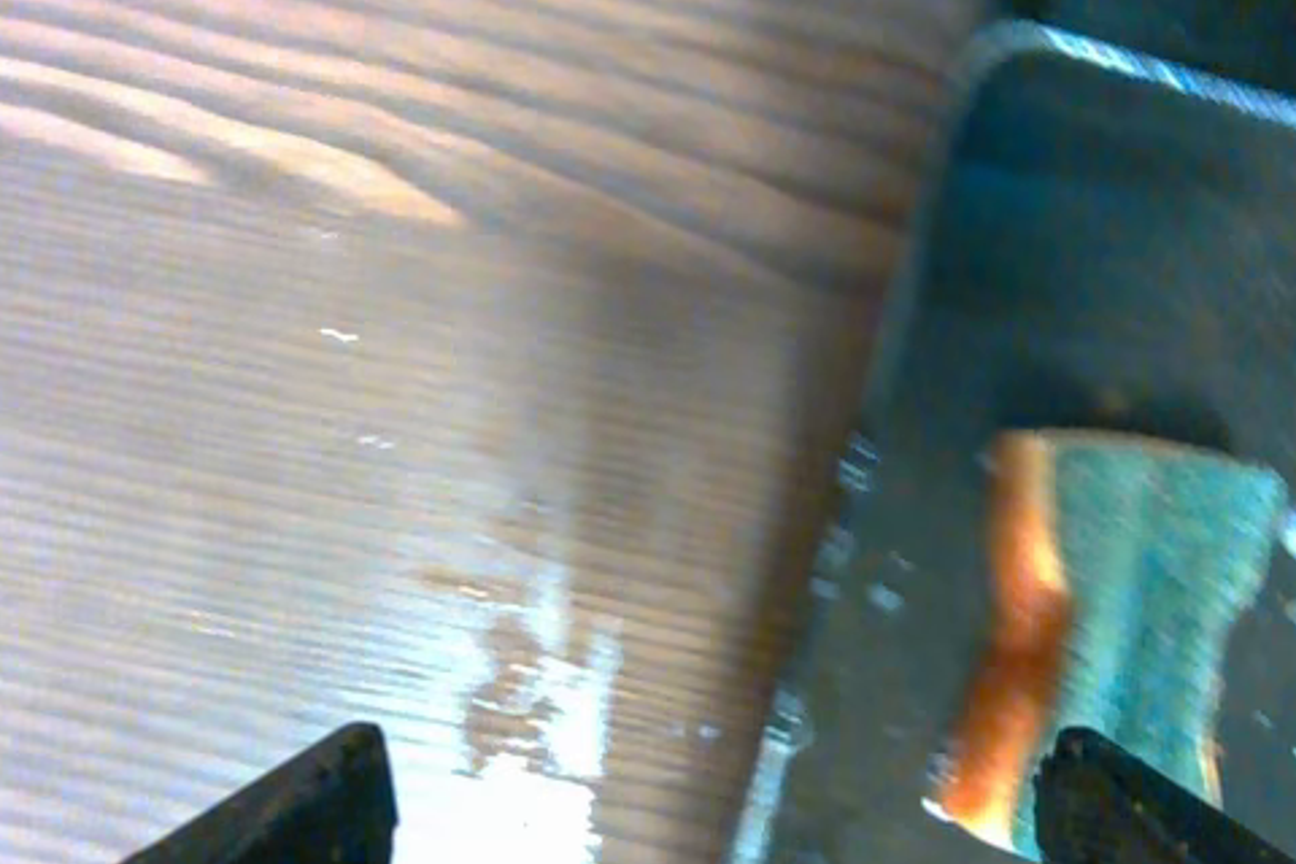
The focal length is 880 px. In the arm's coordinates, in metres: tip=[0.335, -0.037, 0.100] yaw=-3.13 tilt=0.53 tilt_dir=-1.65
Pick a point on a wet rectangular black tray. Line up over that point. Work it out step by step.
Wet rectangular black tray: pixel (1240, 268)
Going straight down, the gripper lands at: (688, 639)
Gap right in the image ~ 0.131 m
Gap up in the image ~ 0.088 m
Image right, in the arm's axes = (cos(yaw), sin(yaw)) = (cos(-3.13), sin(-3.13)) = (-1.000, -0.012)
Image up, in the arm's axes = (-sin(yaw), cos(yaw)) = (0.012, -1.000)
Move = gap right * image right + gap up * image up = 0.131 * (-1.000, -0.012) + 0.088 * (0.012, -1.000) = (-0.130, -0.090) m
Goal = tip + move = (0.335, -0.037) + (-0.130, -0.090) = (0.205, -0.127) m
Distance to move = sqrt((-0.130)**2 + (-0.090)**2) = 0.158 m
Lined up already (within 0.02 m)? 0.158 >= 0.02, so no
